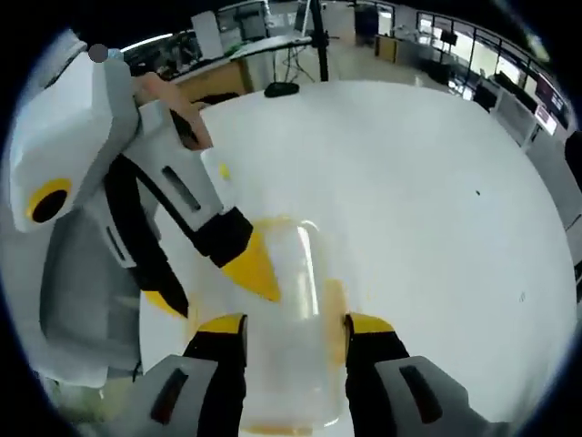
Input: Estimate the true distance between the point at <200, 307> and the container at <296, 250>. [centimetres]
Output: 13.9
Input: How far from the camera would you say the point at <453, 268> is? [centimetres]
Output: 18.1
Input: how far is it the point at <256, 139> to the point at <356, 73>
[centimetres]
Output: 330.3
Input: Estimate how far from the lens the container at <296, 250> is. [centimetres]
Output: 22.4
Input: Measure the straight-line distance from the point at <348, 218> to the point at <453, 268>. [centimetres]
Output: 16.0
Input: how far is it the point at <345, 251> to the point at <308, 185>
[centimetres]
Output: 10.9
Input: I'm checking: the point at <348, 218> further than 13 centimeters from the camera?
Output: Yes
